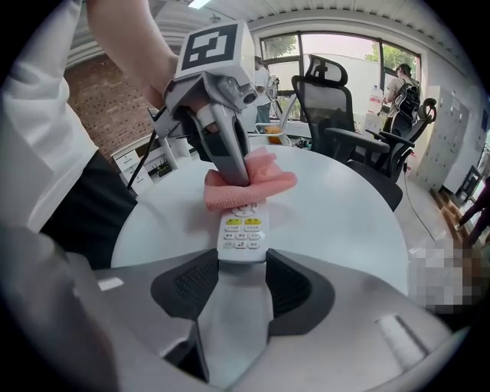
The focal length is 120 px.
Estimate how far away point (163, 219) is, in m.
0.169
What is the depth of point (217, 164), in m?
0.127
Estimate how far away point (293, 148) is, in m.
0.306
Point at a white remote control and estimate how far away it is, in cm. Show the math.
Pixel: (243, 229)
Endpoints: (219, 231), (268, 231)
Apparent span = 268 − 219 = 49 px
Actual span ≈ 5.1 cm
Depth = focal length × actual span / apparent span = 120 × 5.1 / 49 = 12.5 cm
